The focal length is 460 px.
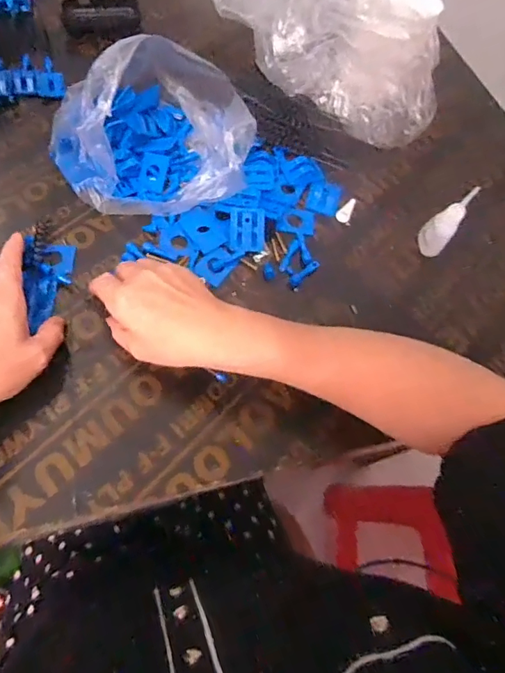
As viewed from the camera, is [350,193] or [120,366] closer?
[120,366]

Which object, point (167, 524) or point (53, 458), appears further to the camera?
point (167, 524)

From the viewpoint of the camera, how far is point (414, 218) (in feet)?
1.77

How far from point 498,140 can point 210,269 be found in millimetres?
408

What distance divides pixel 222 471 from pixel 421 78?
469mm

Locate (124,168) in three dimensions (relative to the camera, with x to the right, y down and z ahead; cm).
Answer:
(-14.0, -18.4, 47.7)

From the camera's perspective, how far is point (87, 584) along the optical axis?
1.759 feet

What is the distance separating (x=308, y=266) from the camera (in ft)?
1.59

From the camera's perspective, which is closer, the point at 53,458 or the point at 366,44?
the point at 53,458

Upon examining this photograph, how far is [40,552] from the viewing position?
1.807 feet

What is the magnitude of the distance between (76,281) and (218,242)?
0.15 metres

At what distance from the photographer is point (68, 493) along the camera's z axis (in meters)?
0.37

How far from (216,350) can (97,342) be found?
0.13 meters

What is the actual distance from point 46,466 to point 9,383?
0.250 ft

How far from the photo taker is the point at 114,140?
48.1 centimetres

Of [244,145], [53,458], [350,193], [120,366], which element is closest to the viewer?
[53,458]

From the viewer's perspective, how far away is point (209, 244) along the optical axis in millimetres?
478

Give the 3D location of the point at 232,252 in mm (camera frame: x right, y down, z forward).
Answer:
(-21, -88, 476)

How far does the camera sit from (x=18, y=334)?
1.147ft

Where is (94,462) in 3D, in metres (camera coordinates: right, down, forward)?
(-0.129, 0.100, 0.385)

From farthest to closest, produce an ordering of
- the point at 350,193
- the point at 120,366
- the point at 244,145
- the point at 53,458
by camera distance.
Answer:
1. the point at 350,193
2. the point at 244,145
3. the point at 120,366
4. the point at 53,458

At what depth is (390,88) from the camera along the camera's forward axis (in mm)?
518

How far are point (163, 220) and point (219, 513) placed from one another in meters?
0.36
